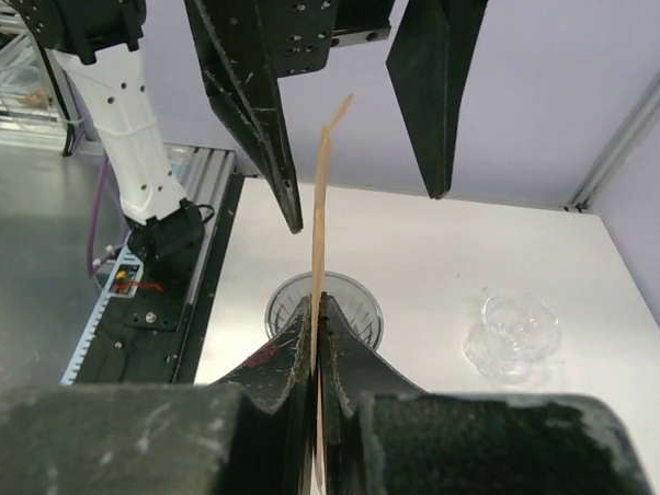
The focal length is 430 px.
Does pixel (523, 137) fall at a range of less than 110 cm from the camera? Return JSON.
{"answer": true}
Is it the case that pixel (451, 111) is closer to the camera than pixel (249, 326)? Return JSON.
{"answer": true}
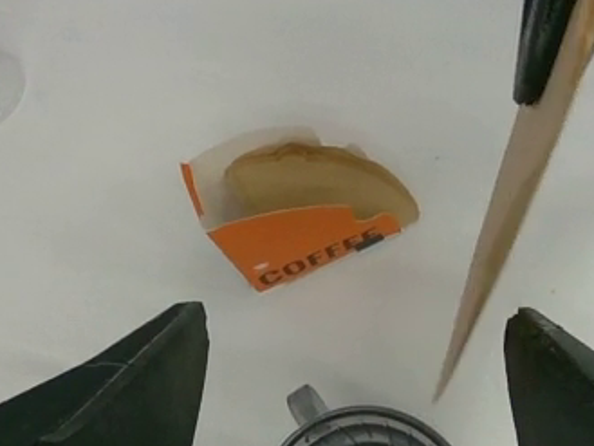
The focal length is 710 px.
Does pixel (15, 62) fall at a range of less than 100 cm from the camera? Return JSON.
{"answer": true}
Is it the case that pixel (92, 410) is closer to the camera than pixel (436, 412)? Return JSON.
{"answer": true}
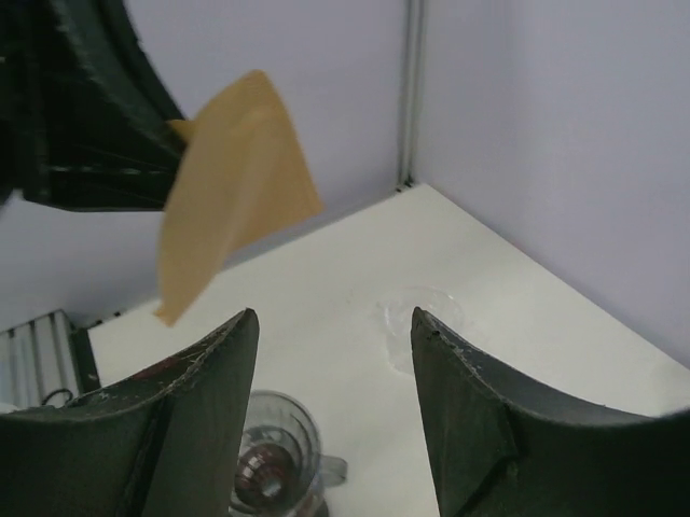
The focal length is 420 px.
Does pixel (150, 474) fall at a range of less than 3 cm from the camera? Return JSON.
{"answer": false}
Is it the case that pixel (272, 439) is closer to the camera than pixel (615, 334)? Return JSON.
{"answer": true}
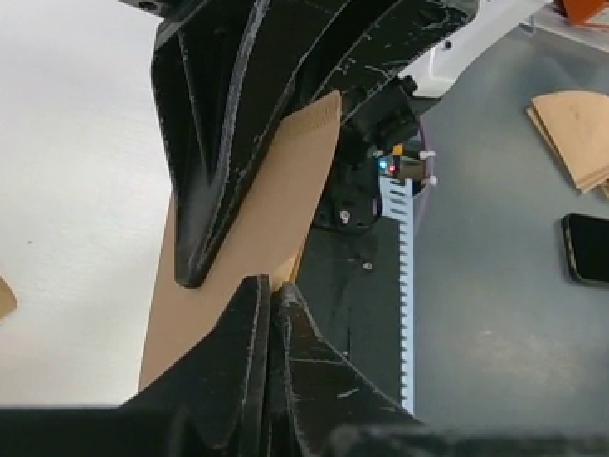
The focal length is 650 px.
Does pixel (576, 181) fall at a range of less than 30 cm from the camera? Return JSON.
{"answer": false}
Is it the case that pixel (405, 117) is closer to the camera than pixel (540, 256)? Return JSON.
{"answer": true}
